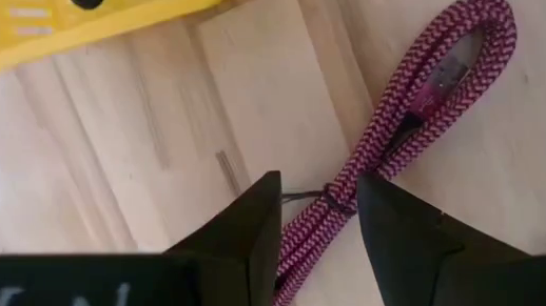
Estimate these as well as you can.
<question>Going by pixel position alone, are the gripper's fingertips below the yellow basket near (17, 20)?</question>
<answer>Yes</answer>
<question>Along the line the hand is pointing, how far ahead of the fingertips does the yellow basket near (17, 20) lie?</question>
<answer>About 1.7 inches</answer>
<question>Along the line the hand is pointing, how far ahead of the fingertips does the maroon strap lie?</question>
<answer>About 0.6 inches</answer>
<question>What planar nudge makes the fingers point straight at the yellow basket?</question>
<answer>Left: 4.6 inches, up: 2.0 inches</answer>
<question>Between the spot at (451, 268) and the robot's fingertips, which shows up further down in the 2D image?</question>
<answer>The spot at (451, 268)</answer>
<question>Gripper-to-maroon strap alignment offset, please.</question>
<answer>Right: 1.9 inches, up: 2.1 inches</answer>
